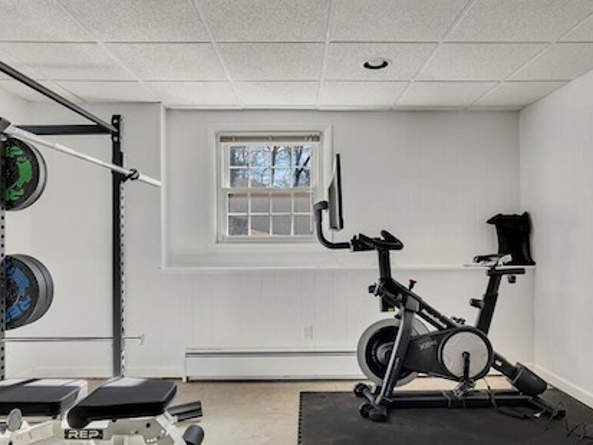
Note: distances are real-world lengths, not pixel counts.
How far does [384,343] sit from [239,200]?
69.7 inches

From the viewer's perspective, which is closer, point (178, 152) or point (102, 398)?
point (102, 398)

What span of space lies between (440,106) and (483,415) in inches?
94.8

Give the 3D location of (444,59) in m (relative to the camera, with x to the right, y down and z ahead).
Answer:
(0.91, -1.00, 2.94)

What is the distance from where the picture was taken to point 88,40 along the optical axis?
8.78ft

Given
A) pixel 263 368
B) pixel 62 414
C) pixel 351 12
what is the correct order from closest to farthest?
pixel 62 414, pixel 351 12, pixel 263 368

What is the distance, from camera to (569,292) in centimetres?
344

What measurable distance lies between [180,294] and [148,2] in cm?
238

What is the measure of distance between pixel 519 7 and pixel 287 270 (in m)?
2.47

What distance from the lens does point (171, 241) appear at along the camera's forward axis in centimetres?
410

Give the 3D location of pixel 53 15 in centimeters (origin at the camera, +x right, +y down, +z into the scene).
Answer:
(-119, -102, 238)

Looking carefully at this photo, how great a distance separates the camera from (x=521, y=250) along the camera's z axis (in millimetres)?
3929

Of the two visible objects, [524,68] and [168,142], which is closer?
[524,68]

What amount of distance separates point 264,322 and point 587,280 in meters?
2.41

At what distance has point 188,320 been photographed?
13.0 ft

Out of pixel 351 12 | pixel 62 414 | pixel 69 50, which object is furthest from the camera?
pixel 69 50

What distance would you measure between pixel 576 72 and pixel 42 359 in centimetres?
456

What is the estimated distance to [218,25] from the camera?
8.11 ft

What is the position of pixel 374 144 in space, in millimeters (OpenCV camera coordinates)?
(671, -674, 4125)

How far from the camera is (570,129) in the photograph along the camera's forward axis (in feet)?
11.1

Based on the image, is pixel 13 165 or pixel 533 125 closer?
pixel 13 165

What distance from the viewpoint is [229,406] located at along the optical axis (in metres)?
3.31

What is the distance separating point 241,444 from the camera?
270cm
